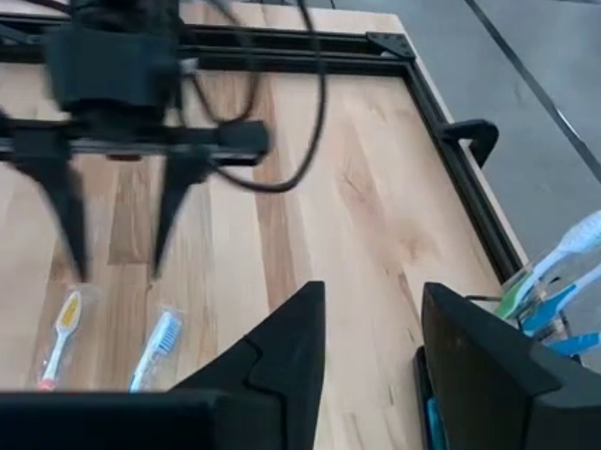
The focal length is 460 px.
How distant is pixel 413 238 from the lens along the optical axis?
45.8 centimetres

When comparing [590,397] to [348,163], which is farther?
[348,163]

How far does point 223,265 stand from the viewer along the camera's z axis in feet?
1.351

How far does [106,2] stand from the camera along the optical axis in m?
0.265

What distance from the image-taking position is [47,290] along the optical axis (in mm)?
377

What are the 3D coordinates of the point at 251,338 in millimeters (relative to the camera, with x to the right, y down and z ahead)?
(-8, 19, 77)

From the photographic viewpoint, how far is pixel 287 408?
6.2cm

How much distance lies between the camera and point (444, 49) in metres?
2.355

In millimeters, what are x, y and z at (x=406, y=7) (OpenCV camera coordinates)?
(613, -1259, 2594)

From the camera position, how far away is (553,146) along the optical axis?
198.0 centimetres

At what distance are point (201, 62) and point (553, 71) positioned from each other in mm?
2455

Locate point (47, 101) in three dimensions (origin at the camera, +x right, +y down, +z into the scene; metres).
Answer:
(-0.273, -0.133, 0.509)

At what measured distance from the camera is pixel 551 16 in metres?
2.825

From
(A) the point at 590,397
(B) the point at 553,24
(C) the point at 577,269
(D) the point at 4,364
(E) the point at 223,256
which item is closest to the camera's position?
(A) the point at 590,397

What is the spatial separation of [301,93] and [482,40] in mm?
2341

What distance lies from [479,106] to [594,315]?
204.9cm

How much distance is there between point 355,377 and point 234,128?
0.703 ft

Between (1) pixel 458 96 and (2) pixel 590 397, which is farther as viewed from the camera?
(1) pixel 458 96

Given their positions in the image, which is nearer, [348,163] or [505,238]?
[505,238]

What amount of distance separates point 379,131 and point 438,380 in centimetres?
49.3

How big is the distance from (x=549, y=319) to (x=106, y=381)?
0.310 m

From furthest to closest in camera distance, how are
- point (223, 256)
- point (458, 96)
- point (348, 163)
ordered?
point (458, 96) → point (348, 163) → point (223, 256)

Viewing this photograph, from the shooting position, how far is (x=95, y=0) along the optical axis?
10.42 inches
